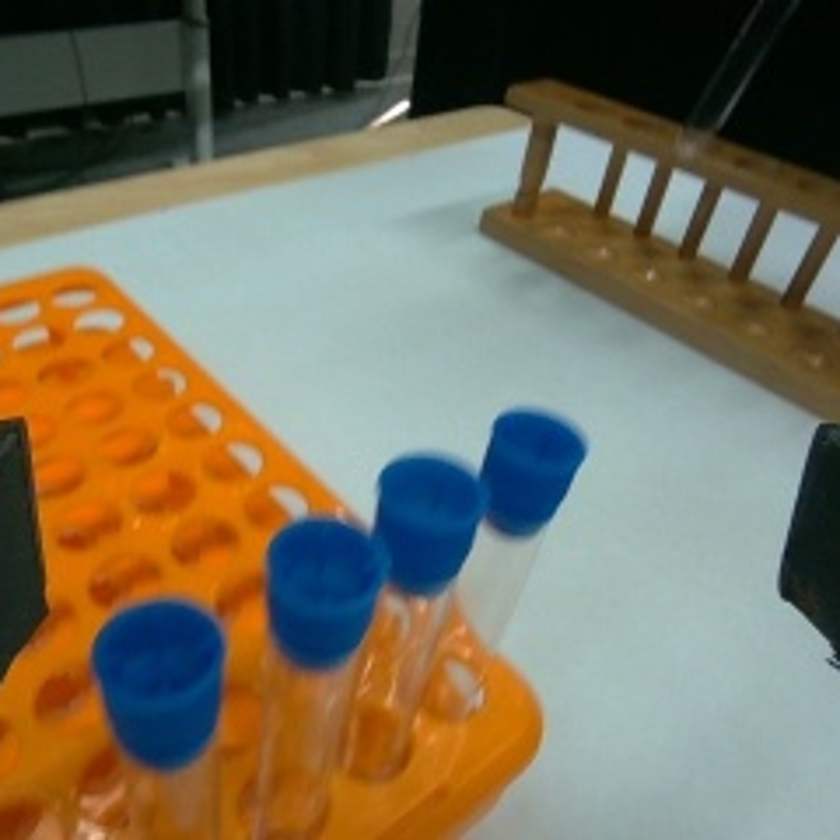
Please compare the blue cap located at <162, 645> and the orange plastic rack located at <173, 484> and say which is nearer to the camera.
The blue cap

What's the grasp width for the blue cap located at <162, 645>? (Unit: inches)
0.6 inches

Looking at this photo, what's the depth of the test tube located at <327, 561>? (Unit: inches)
4.1 inches

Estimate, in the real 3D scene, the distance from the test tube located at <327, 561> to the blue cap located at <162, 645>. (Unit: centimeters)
2.4 centimeters

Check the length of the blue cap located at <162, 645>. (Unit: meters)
0.021 meters

